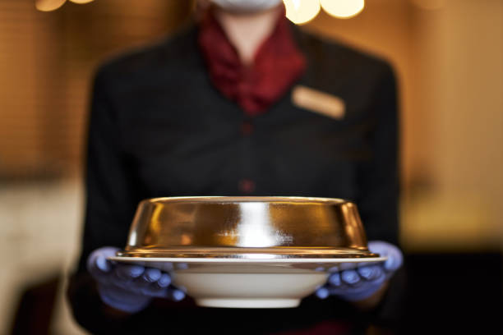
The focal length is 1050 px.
Input: The gold name badge or the blue latex glove near (128, 282): which one is farther away from the camera?
Output: gold name badge
Input: Is it the white plate or the red neck scarf that's closer to the camera?
Output: white plate
Input: From where the camera sits, does the spot at pixel (233, 154) lie nearer than the spot at pixel (198, 250)? Reply YES or NO.
Output: NO
Input: What's the 3D distance the red neck scarf near (255, 75) to the white plate near (249, 279), in m? Leave out the unit.
Output: 0.53
